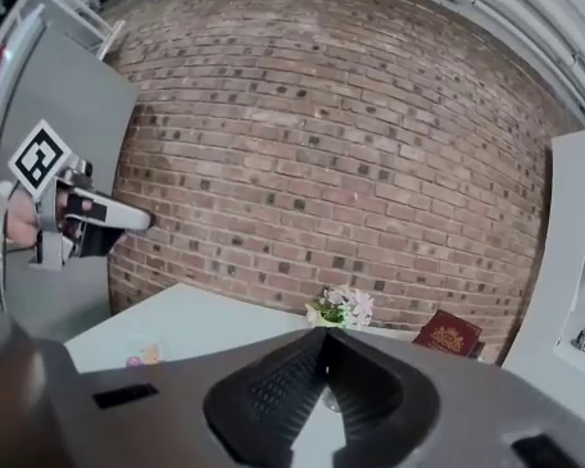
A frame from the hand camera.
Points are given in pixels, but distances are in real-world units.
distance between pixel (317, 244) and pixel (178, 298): 54.1 centimeters.
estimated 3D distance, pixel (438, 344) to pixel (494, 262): 59.1 centimeters.
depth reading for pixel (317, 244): 68.8 centimeters.
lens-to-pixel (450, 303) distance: 64.7 centimeters.
